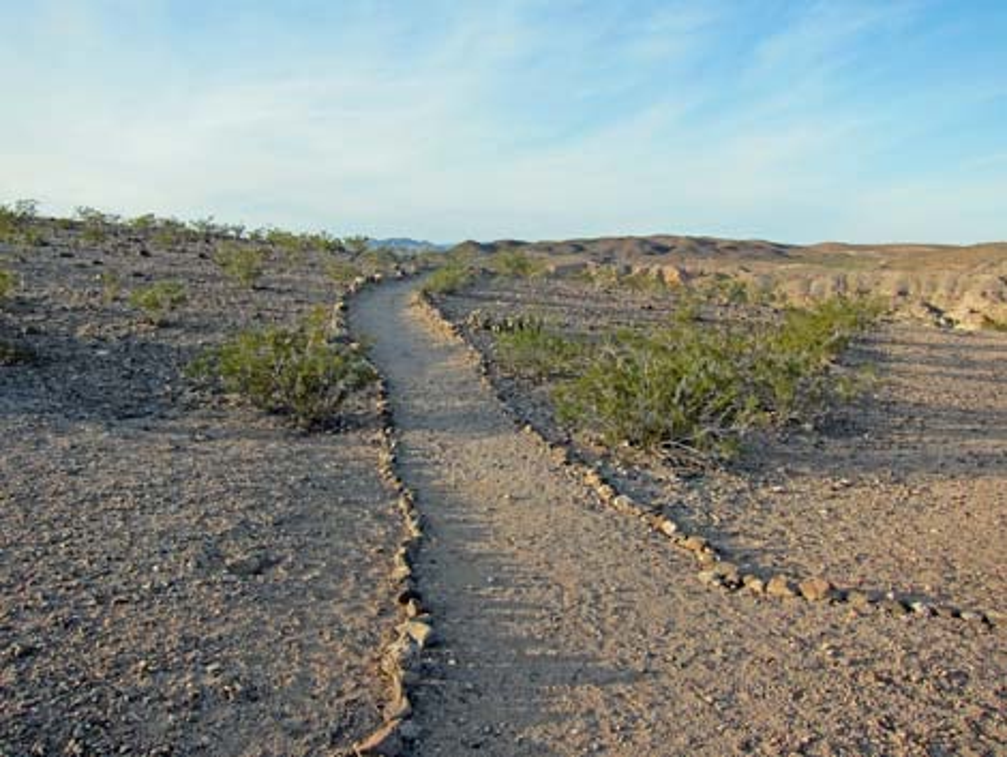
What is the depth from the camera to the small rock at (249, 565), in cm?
547.7
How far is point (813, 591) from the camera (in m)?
5.469
